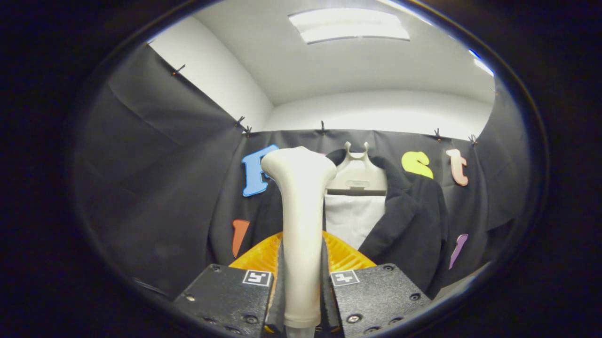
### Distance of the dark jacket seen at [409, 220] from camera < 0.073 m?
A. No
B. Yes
A

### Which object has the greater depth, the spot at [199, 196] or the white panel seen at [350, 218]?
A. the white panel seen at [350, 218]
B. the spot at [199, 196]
B

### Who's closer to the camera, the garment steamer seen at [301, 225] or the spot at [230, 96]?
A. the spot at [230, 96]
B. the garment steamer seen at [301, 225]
B

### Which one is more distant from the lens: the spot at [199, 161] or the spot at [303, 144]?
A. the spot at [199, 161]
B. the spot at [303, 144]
B

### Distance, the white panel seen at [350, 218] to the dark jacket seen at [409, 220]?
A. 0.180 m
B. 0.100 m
B

